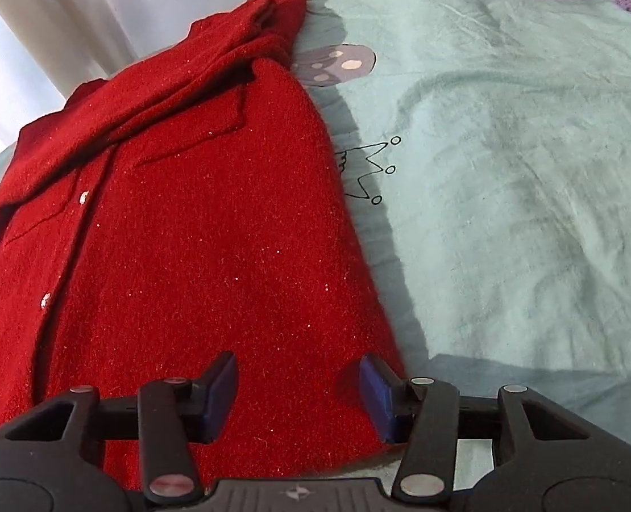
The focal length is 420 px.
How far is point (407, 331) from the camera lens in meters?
0.19

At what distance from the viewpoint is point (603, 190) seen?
0.18m

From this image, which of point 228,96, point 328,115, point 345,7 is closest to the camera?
point 328,115

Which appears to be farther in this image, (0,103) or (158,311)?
(0,103)

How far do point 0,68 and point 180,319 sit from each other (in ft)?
2.27

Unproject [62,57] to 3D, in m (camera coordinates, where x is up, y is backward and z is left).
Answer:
(0.343, -0.577, 0.429)

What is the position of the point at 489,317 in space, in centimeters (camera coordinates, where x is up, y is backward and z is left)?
(-2.6, -17.3, -7.6)

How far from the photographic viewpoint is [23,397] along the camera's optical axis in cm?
23.4

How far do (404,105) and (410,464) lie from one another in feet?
0.81

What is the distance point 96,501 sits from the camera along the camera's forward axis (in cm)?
4.8

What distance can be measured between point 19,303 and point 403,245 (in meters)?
0.33

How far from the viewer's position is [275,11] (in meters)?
0.39

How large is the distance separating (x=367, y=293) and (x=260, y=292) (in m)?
0.06

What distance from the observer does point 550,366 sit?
0.15 meters

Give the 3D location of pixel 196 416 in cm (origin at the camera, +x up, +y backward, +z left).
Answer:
(-3.6, -8.7, 2.6)

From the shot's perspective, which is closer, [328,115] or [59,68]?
[328,115]

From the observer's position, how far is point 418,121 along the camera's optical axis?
0.826 feet

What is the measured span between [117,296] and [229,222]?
93 mm

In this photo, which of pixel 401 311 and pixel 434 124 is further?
pixel 434 124

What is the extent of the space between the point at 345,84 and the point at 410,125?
8.9 centimetres

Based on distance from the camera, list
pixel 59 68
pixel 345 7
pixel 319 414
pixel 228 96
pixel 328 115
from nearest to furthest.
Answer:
1. pixel 319 414
2. pixel 328 115
3. pixel 228 96
4. pixel 345 7
5. pixel 59 68

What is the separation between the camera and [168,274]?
261mm

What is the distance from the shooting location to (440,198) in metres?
0.22
